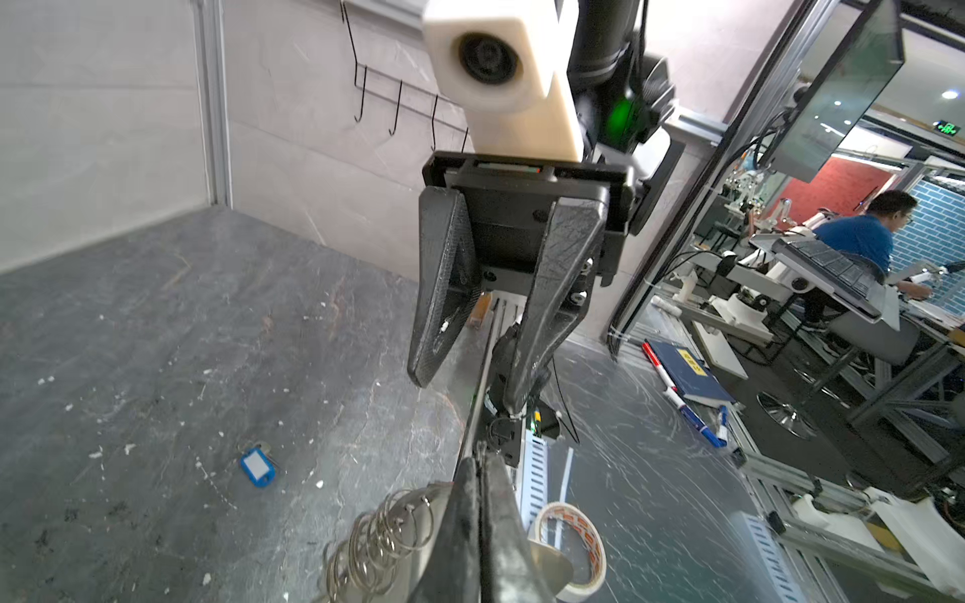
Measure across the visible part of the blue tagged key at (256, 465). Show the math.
Real span ≈ 4.3 cm
Opposite edges: (248, 453), (269, 483)
Apparent span = √((269 - 248)² + (483 - 453)²) = 37 px
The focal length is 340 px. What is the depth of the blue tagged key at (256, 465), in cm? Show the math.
Depth = focal length · real span / apparent span = 340 · 4.3 / 37 = 39.5 cm
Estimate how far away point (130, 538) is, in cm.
31.2
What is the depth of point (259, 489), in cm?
37.3
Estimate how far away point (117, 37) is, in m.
0.55
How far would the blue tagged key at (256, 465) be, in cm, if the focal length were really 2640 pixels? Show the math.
Depth = focal length · real span / apparent span = 2640 · 4.3 / 37 = 306.8 cm
